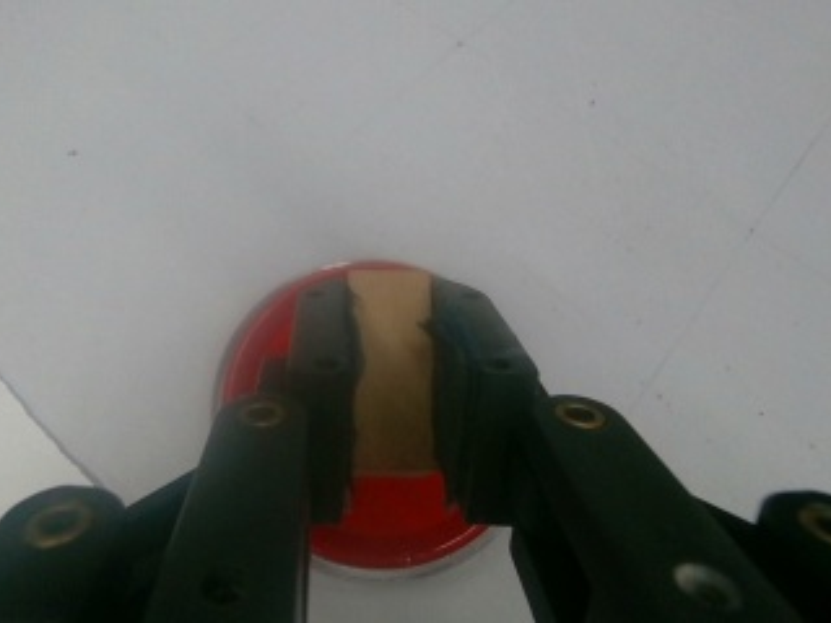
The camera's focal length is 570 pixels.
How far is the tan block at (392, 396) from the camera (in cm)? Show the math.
Physical span: about 3.7 cm
Edge pixels: (389, 271), (394, 476)
Span in the image = sqrt((394 - 389)^2 + (476 - 271)^2) = 205 px
Depth = focal length * physical span / span in the image = 570 * 3.7 / 205 = 10.3 cm
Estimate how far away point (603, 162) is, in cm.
19.2
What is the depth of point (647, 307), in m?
0.169
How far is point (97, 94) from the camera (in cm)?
19.1
